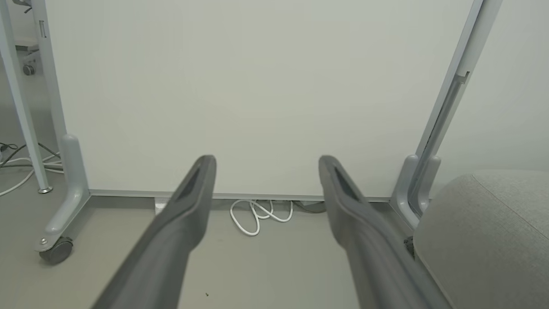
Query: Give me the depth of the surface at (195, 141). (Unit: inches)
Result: I'd estimate 28.7 inches.
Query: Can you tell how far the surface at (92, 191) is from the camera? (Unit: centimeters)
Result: It's 76.8 centimeters away.
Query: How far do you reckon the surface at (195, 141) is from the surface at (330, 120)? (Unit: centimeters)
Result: Approximately 36.8 centimeters.
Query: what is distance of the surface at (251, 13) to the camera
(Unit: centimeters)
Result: The depth is 59.1 centimeters.
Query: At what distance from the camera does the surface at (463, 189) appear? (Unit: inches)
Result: About 21.8 inches.
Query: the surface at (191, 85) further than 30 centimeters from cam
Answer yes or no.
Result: yes
